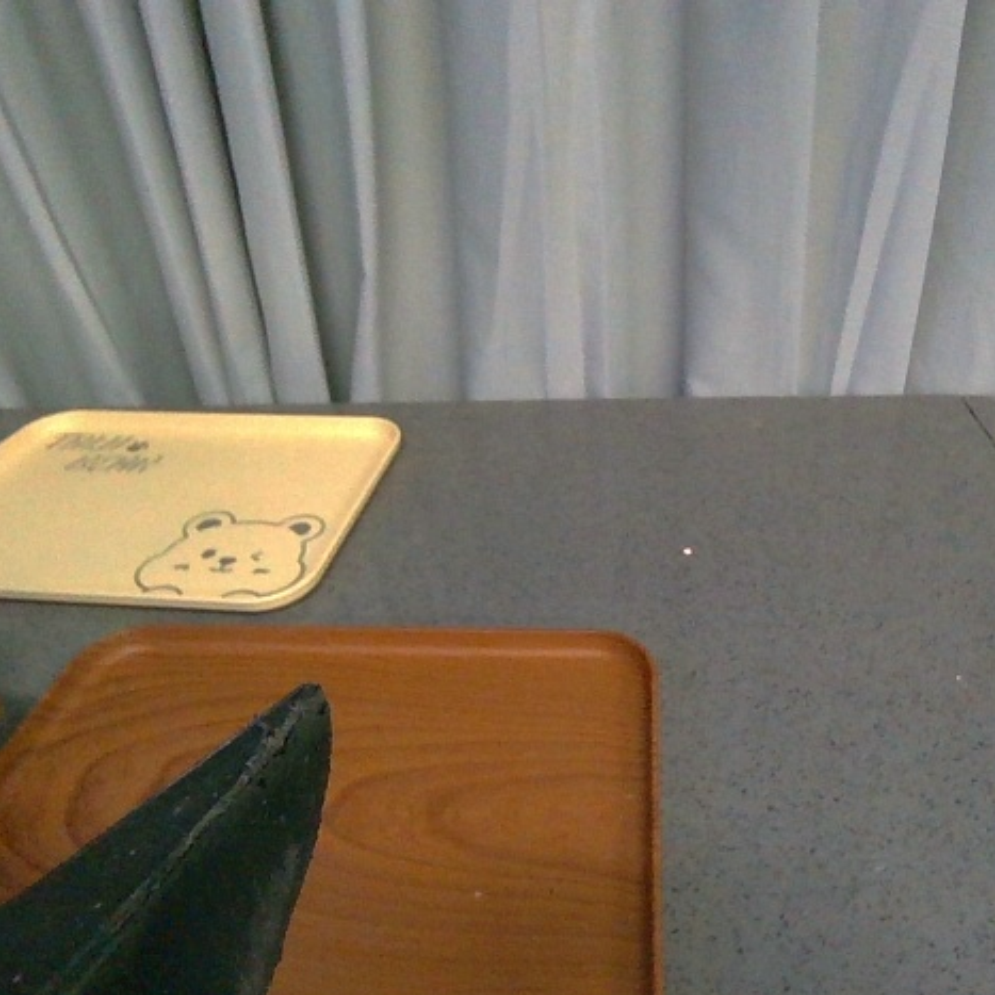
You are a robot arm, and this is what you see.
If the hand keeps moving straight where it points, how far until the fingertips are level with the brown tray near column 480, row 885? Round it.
15 centimetres.
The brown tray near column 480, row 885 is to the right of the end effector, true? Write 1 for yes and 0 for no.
0
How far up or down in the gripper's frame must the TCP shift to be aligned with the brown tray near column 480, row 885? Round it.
23 centimetres down.
